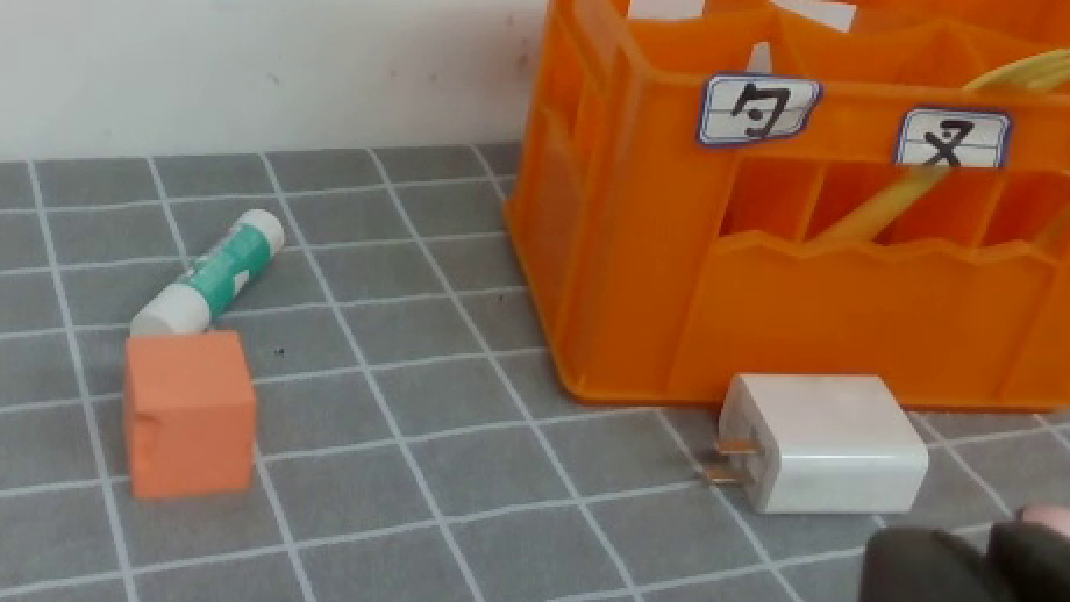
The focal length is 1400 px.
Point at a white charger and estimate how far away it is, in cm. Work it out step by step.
Location: (812, 442)
Edge pixels: (717, 443), (922, 443)
Size in pixels = 922 − 717 = 205 px
Physical size ≈ 6.6 cm
Distance from the camera = focal length × physical size / size in pixels = 1400 × 6.6 / 205 = 45.1 cm
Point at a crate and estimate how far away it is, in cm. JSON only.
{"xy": [668, 210], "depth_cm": 46.6}
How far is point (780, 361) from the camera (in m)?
0.508
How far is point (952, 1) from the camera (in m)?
0.582
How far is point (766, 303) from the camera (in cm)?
49.2
